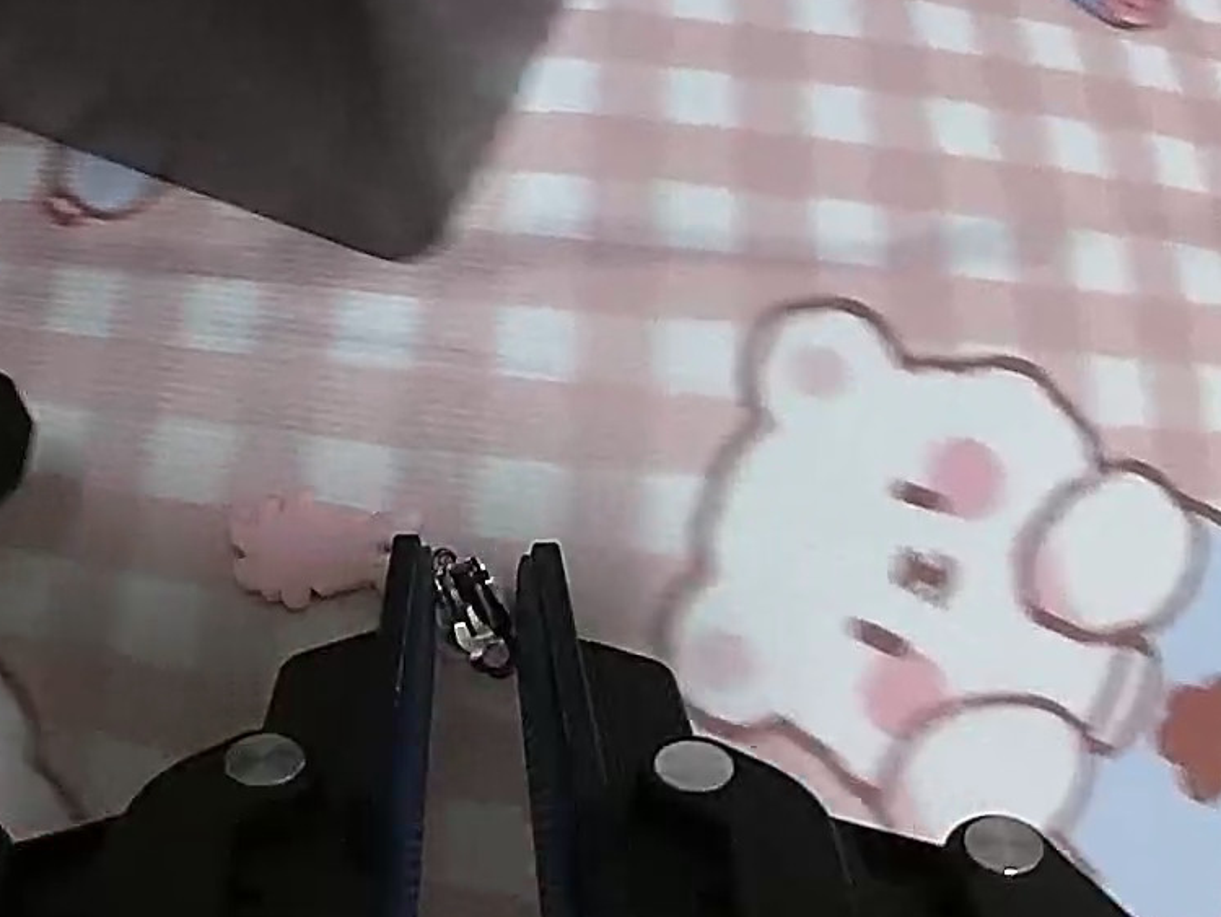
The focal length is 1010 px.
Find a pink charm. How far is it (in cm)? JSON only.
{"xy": [293, 549], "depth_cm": 13.5}
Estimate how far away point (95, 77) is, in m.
0.141
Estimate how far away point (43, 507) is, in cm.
13.9
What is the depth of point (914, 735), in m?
0.119
